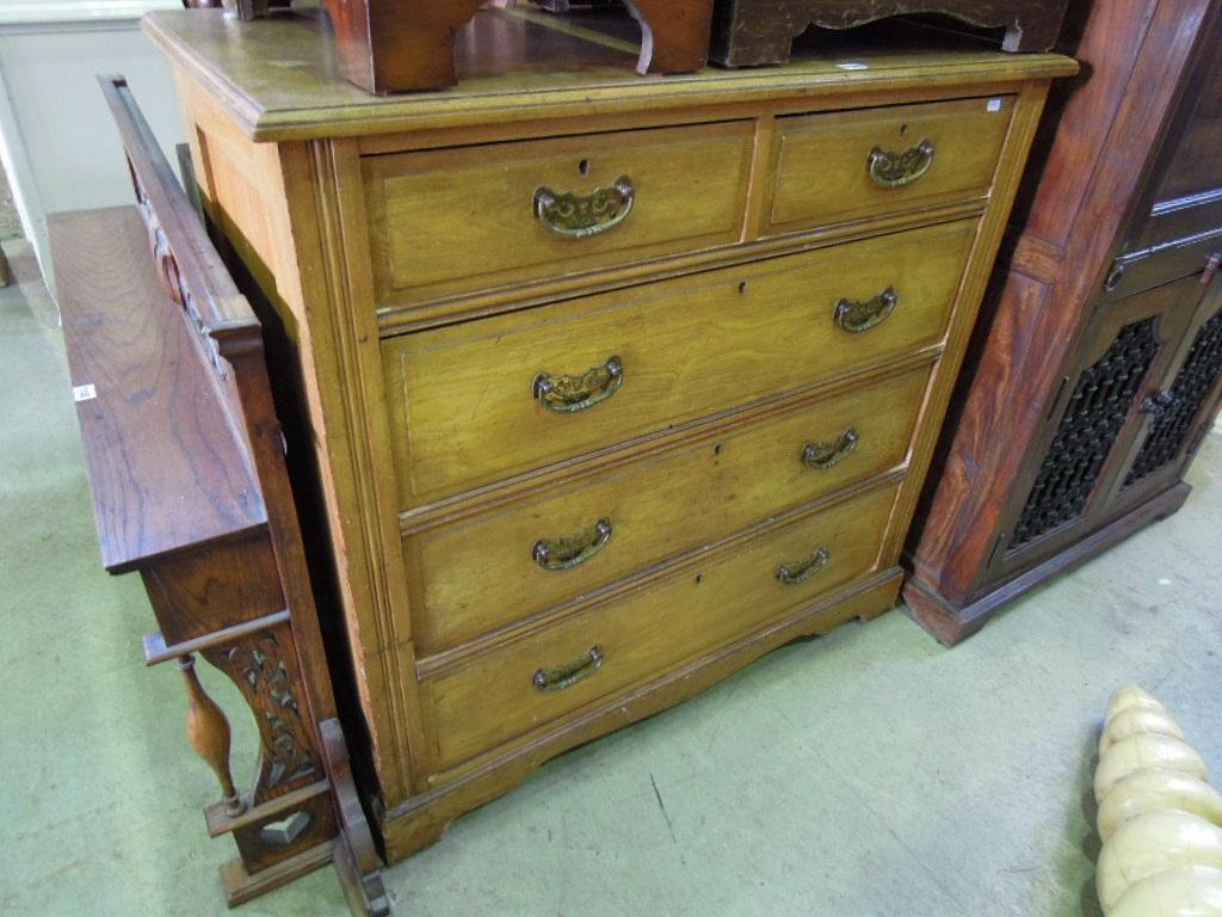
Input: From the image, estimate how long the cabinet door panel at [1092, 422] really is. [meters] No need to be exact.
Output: 0.6 m.
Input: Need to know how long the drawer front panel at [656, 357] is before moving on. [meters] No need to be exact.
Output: 0.8 m.
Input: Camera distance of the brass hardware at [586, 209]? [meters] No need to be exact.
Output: 1.3 m.
